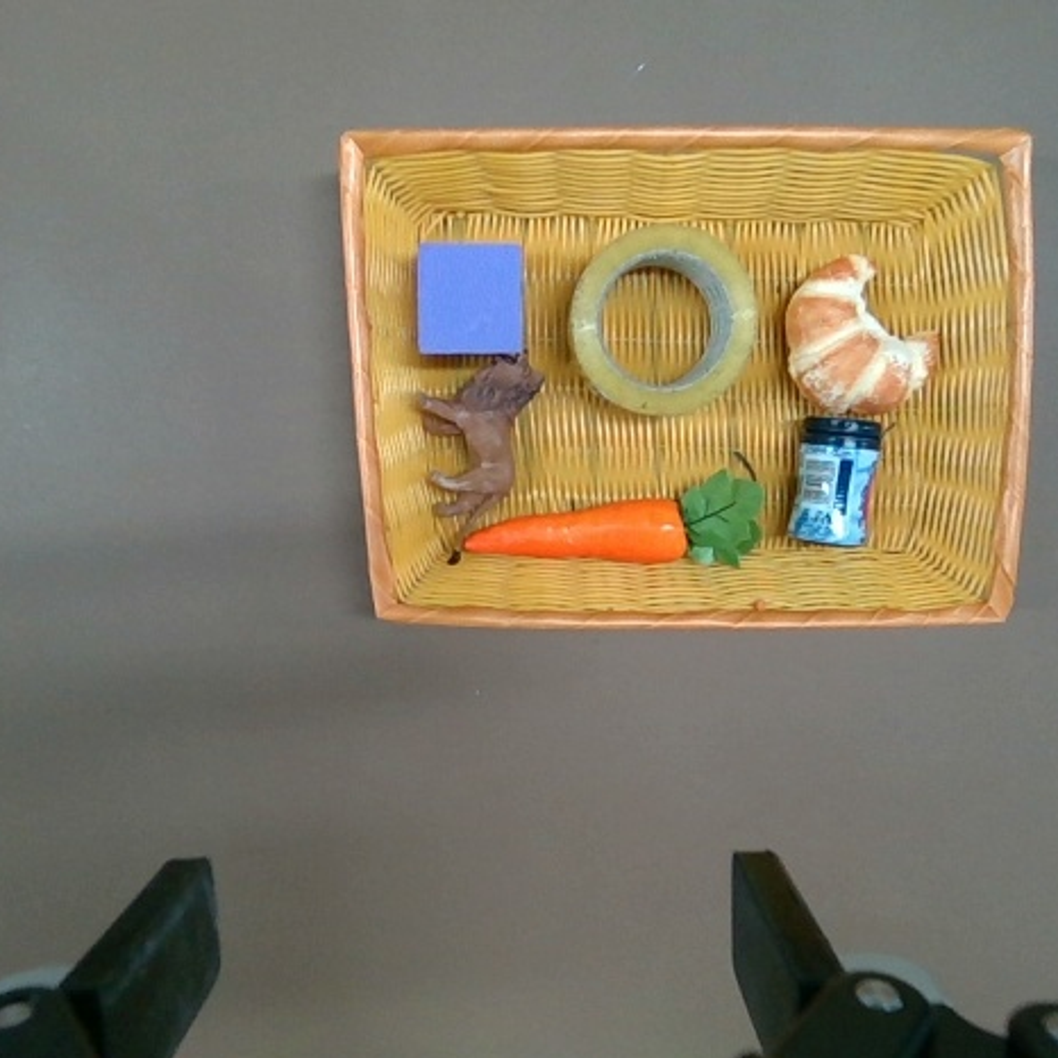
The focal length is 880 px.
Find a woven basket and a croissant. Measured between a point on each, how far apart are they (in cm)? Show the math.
Woven basket: at (929, 203), depth: about 52.7 cm
Croissant: at (850, 364), depth: about 52.0 cm
Offset in the image plane: about 11.2 cm
Depth offset = 52.7 - 52.0 = 0.7 cm
Straight-line distance = sqrt(offset in the image plane^2 + depth offset^2) = sqrt(11.2^2 + 0.7^2) = 11.2 cm
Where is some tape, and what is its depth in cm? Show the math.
Position in the image: (689, 250)
Opposite edges: (662, 225), (662, 414)
Size in pixels = 414 - 225 = 189 px
Actual size: about 10.9 cm
Distance = focal length * actual size / size in pixels = 880 * 10.9 / 189 = 50.8 cm
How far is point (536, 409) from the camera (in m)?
0.571
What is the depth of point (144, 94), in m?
0.543
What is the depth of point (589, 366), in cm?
51.9
